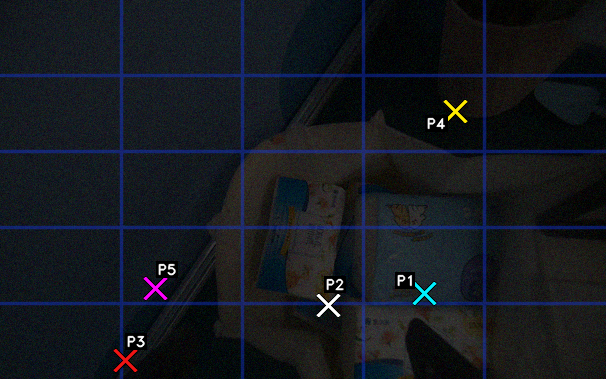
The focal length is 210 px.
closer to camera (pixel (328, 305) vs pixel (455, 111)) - Pixel (328, 305).
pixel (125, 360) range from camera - 447 mm.
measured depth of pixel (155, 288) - 422 mm.
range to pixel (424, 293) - 200 mm.
